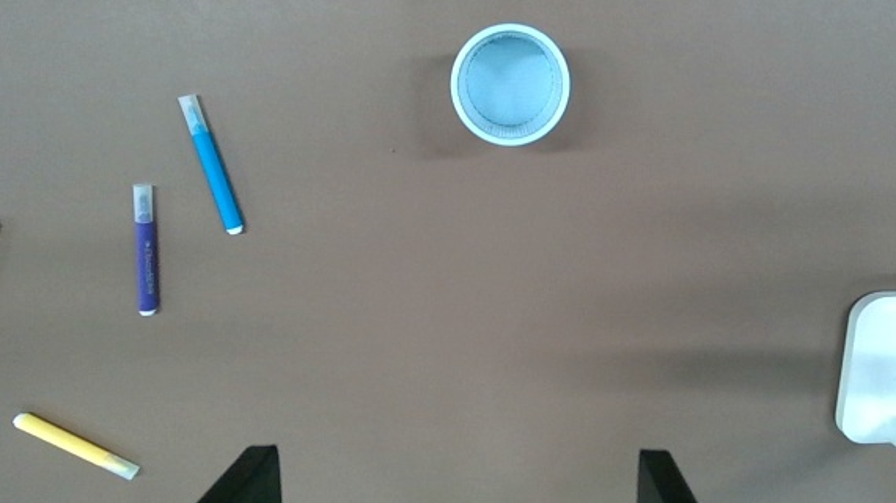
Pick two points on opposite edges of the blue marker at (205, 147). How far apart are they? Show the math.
Actual size ≈ 13.1 cm
Opposite edges: (187, 96), (236, 232)
Size in pixels = √((236 − 187)² + (232 − 96)²) = 145 px
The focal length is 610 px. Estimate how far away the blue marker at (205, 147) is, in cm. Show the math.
Distance = focal length × actual size ÷ size in pixels = 610 × 13.1 ÷ 145 = 55.1 cm
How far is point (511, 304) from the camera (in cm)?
61.2
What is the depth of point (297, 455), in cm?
65.9
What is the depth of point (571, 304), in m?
0.612
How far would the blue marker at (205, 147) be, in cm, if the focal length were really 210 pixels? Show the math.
Distance = focal length × actual size ÷ size in pixels = 210 × 13.1 ÷ 145 = 19.0 cm
